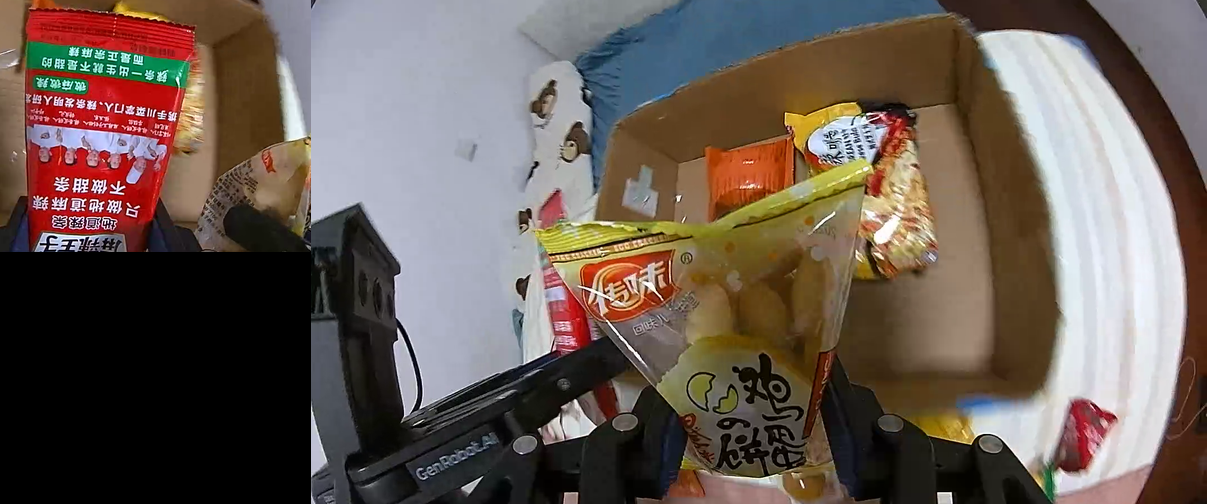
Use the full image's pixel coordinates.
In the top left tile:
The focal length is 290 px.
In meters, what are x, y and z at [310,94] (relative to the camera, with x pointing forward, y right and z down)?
(1.505, 0.915, -0.179)

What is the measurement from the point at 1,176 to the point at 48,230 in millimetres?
185

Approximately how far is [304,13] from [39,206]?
1.718 m

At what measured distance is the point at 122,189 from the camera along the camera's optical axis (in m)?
0.097

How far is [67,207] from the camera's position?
0.094 metres

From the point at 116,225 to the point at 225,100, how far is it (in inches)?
11.99

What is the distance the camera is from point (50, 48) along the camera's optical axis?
0.269 ft

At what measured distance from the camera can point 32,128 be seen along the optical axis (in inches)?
3.39

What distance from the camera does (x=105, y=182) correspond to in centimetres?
9.5

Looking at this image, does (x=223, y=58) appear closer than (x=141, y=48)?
No

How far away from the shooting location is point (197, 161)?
35.5 centimetres

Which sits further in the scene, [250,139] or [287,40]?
[287,40]

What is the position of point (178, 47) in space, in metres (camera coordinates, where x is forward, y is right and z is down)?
(0.089, 0.008, -0.025)

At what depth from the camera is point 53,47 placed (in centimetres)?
8.2

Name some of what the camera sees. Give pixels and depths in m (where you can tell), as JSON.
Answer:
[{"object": "red snack packet", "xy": [101, 155], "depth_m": 0.093}, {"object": "biscuit bag", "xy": [272, 178]}]

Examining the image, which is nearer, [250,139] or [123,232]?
[123,232]

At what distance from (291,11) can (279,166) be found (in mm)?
1645

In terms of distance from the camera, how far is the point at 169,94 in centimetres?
9.2
